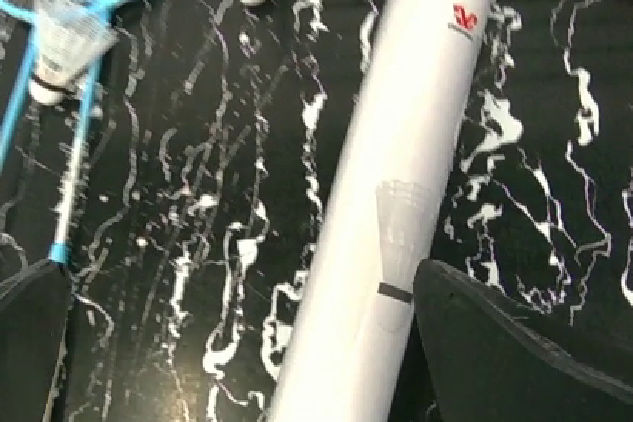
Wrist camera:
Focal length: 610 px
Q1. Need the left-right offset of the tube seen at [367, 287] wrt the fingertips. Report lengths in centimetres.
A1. Right 6.6 centimetres

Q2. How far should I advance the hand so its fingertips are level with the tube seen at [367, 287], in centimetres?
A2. 9.4 centimetres

